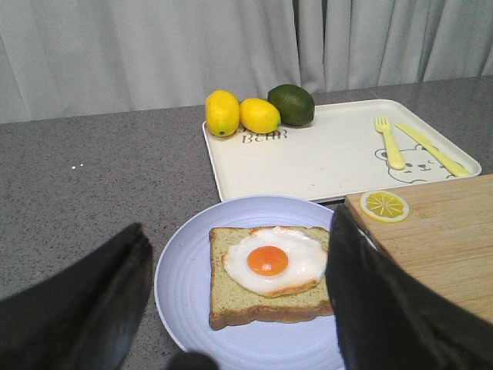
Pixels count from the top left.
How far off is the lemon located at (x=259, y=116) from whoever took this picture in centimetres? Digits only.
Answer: 62.2
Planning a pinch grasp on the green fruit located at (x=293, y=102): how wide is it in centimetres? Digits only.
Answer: 5.9
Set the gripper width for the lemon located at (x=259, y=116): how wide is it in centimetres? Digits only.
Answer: 6.7
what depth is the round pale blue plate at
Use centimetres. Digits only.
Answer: 33.7
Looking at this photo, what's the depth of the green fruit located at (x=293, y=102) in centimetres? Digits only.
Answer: 63.7
